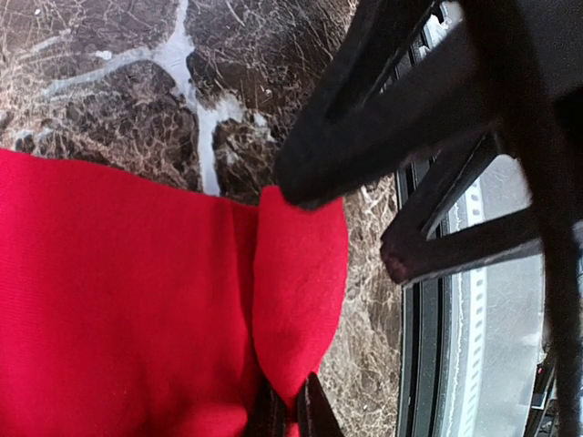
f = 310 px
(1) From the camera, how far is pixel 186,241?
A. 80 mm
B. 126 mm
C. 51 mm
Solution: A. 80 mm
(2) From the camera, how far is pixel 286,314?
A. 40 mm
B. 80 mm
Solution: B. 80 mm
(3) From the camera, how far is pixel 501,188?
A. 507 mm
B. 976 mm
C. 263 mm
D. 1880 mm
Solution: C. 263 mm
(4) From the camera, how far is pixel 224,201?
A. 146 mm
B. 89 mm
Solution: B. 89 mm
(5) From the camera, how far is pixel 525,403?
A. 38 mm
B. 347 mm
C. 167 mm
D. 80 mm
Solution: B. 347 mm
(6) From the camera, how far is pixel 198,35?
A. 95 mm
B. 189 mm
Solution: A. 95 mm
